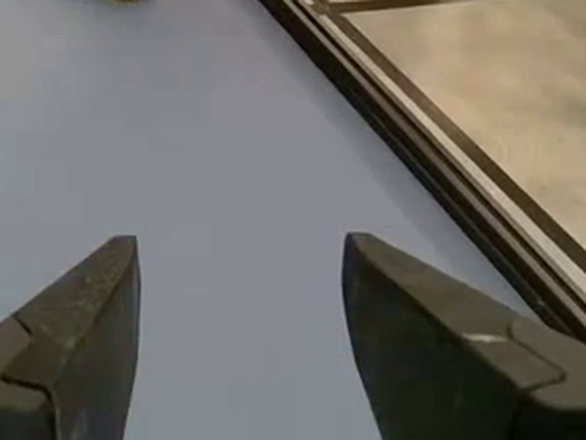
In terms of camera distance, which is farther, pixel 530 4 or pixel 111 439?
pixel 530 4

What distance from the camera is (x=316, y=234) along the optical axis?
367mm

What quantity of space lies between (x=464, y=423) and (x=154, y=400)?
0.719 feet

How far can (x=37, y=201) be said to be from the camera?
1.043 feet

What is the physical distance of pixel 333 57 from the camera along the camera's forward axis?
0.470m

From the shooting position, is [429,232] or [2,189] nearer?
[2,189]

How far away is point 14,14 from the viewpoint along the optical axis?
41.3cm

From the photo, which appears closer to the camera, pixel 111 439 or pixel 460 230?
pixel 111 439

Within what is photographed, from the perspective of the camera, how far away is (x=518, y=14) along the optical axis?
277.9 cm

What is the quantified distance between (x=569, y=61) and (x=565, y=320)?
2498mm

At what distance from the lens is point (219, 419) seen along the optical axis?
0.912ft

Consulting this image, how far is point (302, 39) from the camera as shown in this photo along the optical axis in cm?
48.9

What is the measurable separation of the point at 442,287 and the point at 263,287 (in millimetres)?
247

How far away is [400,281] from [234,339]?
0.738 feet

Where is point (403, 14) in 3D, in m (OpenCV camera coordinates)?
(0.420, -0.796, 2.489)

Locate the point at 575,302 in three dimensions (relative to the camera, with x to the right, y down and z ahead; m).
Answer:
(0.149, 0.043, 0.375)

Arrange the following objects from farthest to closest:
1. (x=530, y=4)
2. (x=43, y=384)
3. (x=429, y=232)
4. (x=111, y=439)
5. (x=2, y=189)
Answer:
(x=530, y=4) → (x=429, y=232) → (x=2, y=189) → (x=111, y=439) → (x=43, y=384)

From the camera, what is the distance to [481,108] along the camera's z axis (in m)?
2.188

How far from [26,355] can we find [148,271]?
255mm

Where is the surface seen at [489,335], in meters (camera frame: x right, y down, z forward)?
(0.021, 0.012, 0.075)

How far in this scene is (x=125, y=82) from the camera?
15.78 inches

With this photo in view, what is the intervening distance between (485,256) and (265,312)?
0.150m

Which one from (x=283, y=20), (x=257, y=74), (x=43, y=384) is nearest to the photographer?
(x=43, y=384)
